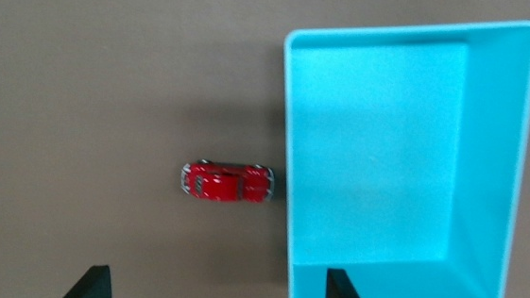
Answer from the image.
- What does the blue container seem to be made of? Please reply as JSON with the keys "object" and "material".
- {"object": "blue container", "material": "plastic"}
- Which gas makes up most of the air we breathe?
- Nitrogen
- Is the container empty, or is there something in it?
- It looks empty
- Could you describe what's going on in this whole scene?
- A small red toy car sits on a plain brownish-grey surface, next to a bright blue open container. Dark tips, probably the gripper's fingers, poke in at the bottom edge of the view.
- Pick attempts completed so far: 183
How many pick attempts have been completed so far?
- So far, 183 pick attempts have been completed.
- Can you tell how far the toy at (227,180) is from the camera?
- 0.43 m
